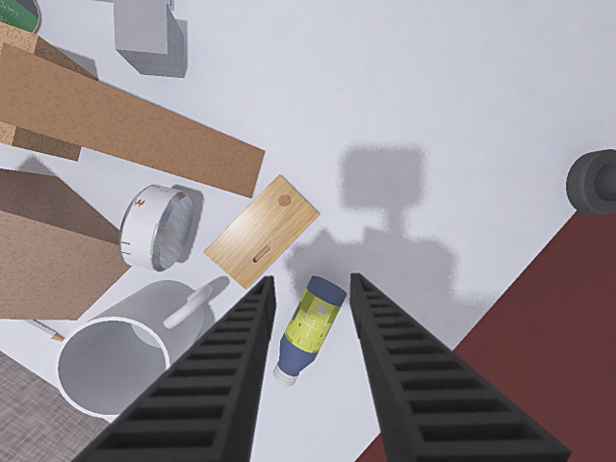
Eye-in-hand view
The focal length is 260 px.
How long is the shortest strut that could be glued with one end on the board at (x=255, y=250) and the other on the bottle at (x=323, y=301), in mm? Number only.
46

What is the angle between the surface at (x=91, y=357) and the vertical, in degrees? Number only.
0

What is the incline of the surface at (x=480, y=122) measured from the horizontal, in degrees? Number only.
0

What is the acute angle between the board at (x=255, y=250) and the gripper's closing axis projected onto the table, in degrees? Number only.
44

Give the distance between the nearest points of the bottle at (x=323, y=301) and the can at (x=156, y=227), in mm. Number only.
147

